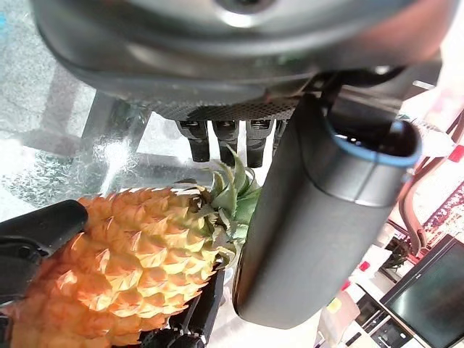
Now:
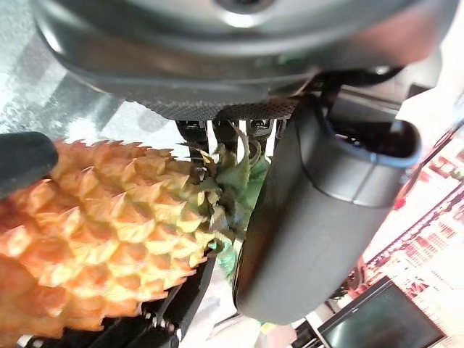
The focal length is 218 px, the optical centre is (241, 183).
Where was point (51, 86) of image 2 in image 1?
[82, 116]
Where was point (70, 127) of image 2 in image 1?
[108, 150]
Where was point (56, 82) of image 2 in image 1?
[85, 110]
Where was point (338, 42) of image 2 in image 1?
on the gripper
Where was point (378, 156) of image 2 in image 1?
on the gripper
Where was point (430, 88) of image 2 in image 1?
on the gripper
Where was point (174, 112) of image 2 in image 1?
on the gripper
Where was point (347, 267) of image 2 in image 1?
on the gripper
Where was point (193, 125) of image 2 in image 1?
on the gripper
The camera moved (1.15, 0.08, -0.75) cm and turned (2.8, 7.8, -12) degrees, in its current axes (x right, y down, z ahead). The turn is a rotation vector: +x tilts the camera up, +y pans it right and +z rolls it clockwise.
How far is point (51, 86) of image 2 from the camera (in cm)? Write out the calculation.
Same point in image 1: (82, 116)
Lens distortion: small
With the camera's turn undone = (82, 116) rotated by (-2.8, -7.8, 12) degrees = (54, 83)
Parallax in x = 54 − 51 = 3 px, too small to triangulate
Depth by eye ≈ 22.4 cm
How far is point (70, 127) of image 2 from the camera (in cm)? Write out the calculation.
Same point in image 1: (108, 150)
Lens distortion: small
With the camera's turn undone = (108, 150) rotated by (-2.8, -7.8, 12) degrees = (75, 126)
Parallax in x = 75 − 70 = 5 px, too small to triangulate
Depth by eye ≈ 25.3 cm
